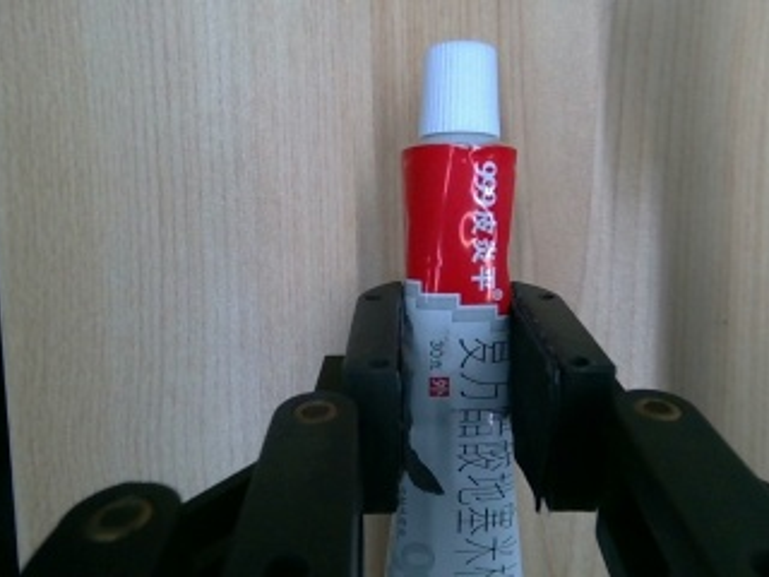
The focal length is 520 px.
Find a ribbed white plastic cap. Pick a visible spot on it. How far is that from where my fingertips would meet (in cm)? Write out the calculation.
Where the fingertips would meet: pixel (453, 328), depth ≈ 11.2 cm
Ribbed white plastic cap: pixel (460, 63), depth ≈ 8.4 cm
Ahead = object depth - fingertip depth = 8.4 - 11.2 = -2.8 cm
Right of the fingertips ≈ -0.1 cm
Down from the fingertips ≈ -4.5 cm
Distance = sqrt(ahead^2 + right^2 + down^2) = sqrt((-2.8)^2 + (-0.1)^2 + (-4.5)^2) = 5.3 cm
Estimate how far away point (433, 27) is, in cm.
11.1
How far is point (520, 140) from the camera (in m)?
0.11
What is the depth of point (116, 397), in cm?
11.4
